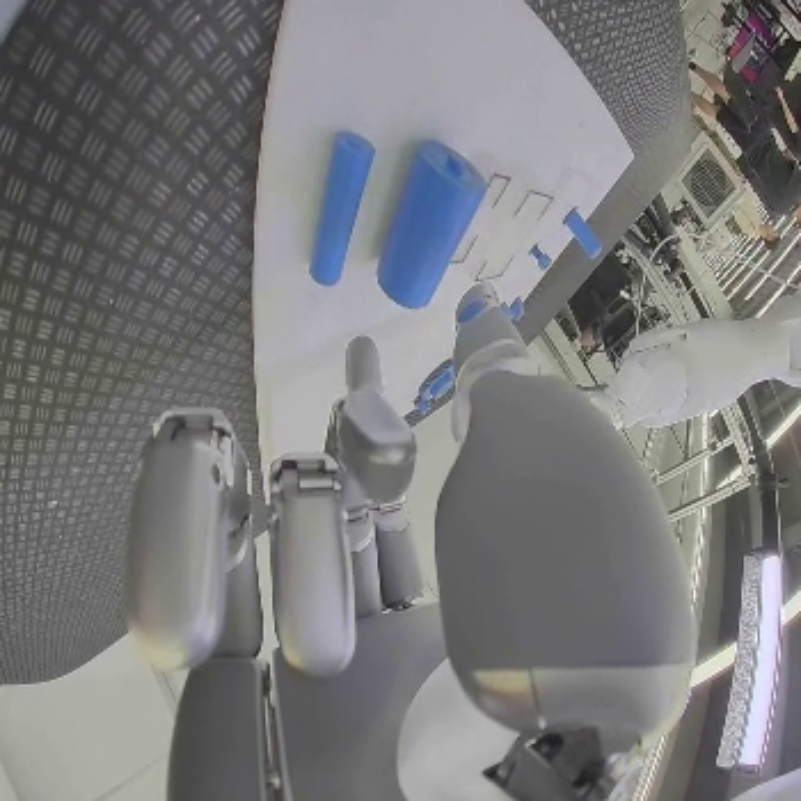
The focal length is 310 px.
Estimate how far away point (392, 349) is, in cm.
24.8
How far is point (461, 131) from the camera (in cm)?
11.8
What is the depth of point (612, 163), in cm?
24.1
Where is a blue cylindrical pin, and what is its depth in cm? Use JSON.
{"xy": [351, 156], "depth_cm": 8.3}
